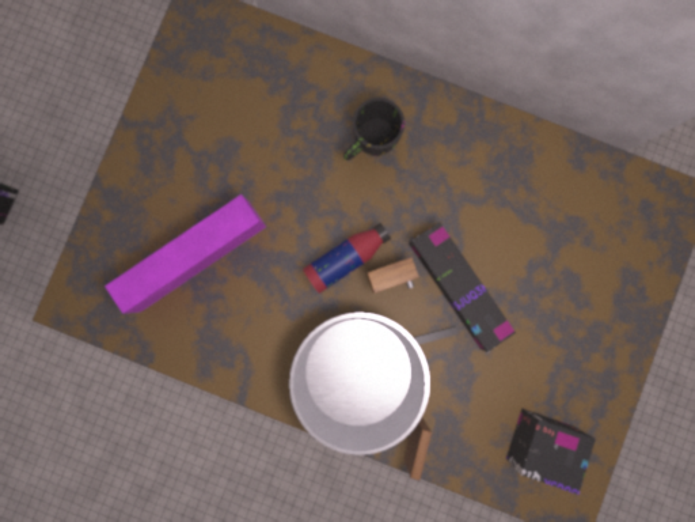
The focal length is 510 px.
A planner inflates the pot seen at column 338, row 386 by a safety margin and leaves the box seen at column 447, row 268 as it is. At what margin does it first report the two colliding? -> 8.6 cm.
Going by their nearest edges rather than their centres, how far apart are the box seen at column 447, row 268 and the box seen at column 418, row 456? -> 13.7 cm.
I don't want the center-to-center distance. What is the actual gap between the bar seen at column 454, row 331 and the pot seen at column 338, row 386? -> 1.3 cm.
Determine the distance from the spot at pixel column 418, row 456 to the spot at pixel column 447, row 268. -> 26.7 cm.
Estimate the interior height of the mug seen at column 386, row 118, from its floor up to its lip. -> 6.1 cm.
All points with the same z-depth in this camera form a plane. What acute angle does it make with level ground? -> 4 degrees.
